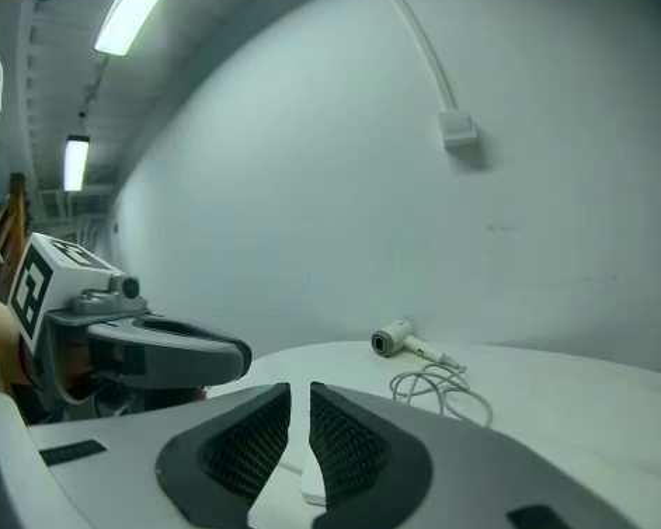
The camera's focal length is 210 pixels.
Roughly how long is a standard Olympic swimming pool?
50 metres
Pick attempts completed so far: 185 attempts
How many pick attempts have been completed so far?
185 attempts
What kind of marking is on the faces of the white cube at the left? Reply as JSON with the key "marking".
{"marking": "black and white square fiducial marker"}
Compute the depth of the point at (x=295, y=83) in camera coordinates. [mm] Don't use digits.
six hundred fifty millimetres
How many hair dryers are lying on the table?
There is one hair dryer on the table.
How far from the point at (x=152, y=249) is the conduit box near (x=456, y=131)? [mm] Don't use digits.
one thousand nine hundred eighty-eight millimetres
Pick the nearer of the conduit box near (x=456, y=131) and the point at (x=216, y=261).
the conduit box near (x=456, y=131)
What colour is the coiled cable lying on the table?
Grey
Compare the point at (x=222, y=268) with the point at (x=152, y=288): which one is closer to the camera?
the point at (x=222, y=268)
